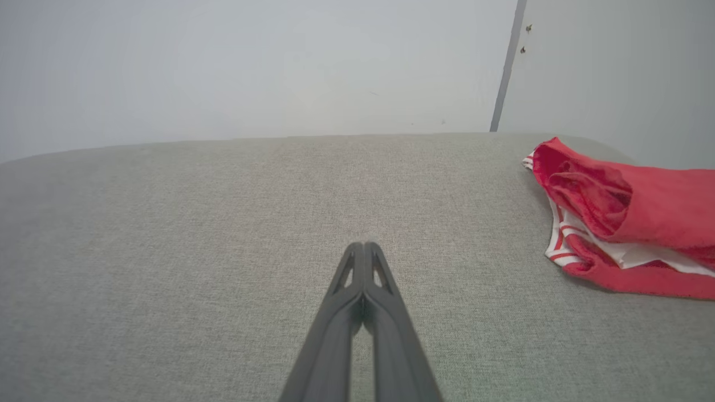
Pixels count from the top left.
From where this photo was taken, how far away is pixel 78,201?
306 mm

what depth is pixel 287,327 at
178 mm

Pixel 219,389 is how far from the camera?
155 mm

